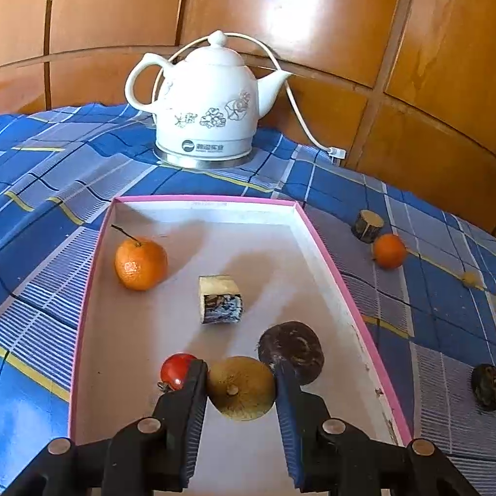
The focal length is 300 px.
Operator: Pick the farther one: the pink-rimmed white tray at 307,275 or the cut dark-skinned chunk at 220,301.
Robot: The pink-rimmed white tray
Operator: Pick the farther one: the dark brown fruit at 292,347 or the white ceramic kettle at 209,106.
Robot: The white ceramic kettle
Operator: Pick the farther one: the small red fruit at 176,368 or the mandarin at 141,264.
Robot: The mandarin
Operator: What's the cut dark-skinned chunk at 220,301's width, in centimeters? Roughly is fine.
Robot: About 3 centimeters
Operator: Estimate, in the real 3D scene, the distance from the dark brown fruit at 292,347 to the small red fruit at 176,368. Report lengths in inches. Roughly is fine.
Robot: About 3 inches
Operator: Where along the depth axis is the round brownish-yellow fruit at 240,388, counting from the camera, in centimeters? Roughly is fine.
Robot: About 10 centimeters
